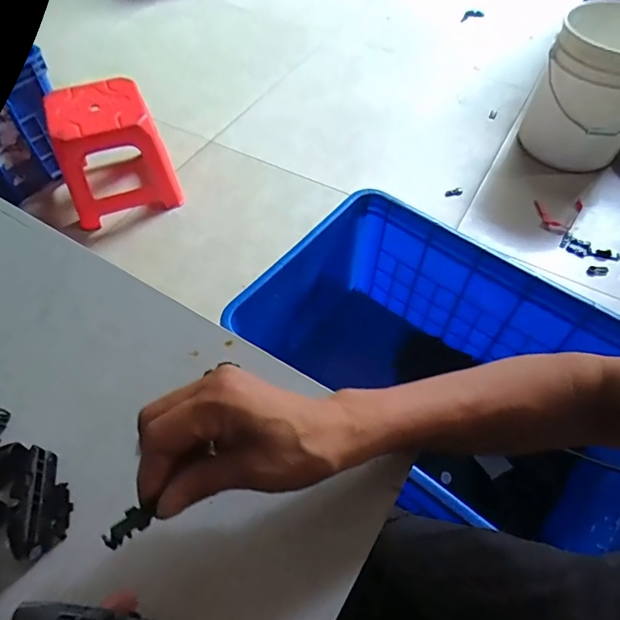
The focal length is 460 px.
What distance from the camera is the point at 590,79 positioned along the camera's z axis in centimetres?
119.1

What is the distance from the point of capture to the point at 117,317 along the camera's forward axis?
390mm

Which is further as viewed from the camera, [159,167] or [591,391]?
[159,167]

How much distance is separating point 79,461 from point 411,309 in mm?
792

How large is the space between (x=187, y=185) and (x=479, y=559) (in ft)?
3.944

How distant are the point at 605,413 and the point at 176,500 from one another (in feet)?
0.916

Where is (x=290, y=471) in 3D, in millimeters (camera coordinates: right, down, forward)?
(-10, 85, 242)

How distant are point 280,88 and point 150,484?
1.728 metres

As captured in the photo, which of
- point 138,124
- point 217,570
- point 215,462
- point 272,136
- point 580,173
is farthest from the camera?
point 272,136

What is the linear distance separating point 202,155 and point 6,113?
0.501 metres

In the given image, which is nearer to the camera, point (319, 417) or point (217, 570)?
point (319, 417)

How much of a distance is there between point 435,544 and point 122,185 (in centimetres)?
132.7

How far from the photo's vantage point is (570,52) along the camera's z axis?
1.227 m

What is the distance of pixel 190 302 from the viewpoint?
115.6 centimetres

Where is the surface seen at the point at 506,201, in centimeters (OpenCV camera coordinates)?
(54.3, -29.9, 127.9)

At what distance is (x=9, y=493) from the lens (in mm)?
310

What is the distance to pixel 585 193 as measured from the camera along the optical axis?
1.344 meters

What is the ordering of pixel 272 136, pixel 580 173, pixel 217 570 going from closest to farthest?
pixel 217 570
pixel 580 173
pixel 272 136

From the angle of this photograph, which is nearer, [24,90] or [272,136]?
[24,90]

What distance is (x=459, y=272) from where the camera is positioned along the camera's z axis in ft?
2.785

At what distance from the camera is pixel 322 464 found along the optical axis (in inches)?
9.73

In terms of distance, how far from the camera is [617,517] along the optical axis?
0.579 metres

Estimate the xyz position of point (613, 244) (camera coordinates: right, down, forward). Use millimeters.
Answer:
(794, -171, 1213)
